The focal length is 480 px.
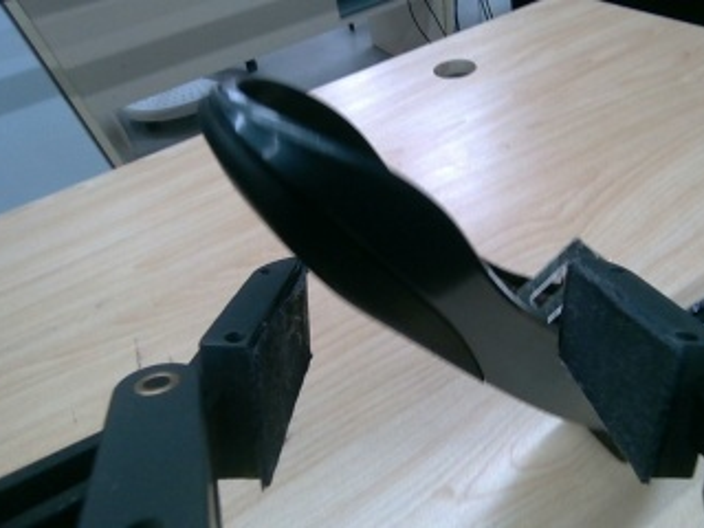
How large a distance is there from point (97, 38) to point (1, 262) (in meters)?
1.05

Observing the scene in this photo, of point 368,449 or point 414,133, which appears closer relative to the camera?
point 368,449

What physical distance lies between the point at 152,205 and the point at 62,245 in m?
0.08

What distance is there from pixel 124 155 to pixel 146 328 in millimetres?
1382

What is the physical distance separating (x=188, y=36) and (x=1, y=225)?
1.06 meters

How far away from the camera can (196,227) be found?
0.43 metres

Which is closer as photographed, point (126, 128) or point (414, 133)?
point (414, 133)

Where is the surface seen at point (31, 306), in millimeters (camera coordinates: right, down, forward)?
(-253, 34, 395)

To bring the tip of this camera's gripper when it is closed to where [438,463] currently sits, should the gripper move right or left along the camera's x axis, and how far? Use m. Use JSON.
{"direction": "right", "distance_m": 0.027}

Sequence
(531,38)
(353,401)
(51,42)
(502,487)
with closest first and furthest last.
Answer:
(502,487) < (353,401) < (531,38) < (51,42)

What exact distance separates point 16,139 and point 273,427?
148.3cm

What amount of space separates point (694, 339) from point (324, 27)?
164.7 cm

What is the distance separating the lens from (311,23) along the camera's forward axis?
149.3cm

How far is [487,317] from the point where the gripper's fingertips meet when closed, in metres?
0.02

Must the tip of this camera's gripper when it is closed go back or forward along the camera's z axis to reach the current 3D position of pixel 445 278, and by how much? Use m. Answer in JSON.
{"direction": "back", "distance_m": 0.023}

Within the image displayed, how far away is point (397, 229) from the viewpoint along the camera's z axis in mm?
79

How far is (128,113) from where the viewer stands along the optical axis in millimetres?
1883

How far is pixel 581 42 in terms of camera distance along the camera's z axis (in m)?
0.53

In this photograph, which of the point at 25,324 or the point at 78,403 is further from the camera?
the point at 25,324

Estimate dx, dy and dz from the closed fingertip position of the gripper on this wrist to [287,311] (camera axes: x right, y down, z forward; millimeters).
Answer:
(-29, 1, -25)

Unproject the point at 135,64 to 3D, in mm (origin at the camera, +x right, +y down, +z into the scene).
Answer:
(-588, -543, 1340)

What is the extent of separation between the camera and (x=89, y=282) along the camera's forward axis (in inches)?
15.84

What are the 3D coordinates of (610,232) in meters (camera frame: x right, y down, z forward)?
(0.183, -0.023, 0.325)

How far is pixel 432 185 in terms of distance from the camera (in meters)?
0.40

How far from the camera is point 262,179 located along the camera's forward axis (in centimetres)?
7.3

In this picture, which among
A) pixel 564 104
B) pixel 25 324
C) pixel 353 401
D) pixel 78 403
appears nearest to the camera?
pixel 353 401

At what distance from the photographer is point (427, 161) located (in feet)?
1.40
